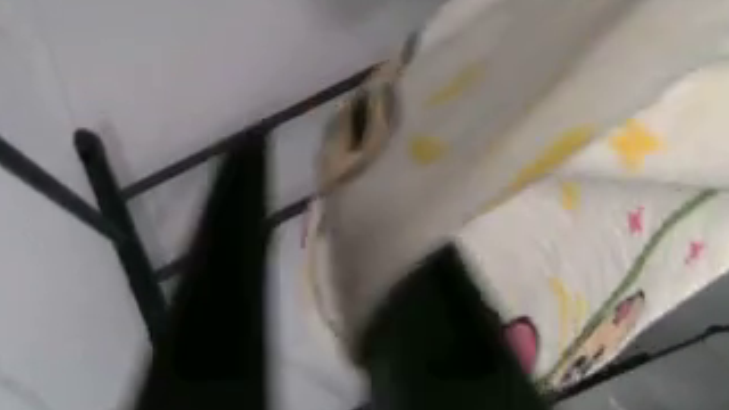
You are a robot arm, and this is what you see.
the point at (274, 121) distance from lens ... 1151 mm
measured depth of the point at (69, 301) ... 1083 mm
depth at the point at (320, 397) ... 1049 mm
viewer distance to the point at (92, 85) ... 1186 mm
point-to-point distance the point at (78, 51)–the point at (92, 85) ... 74 mm
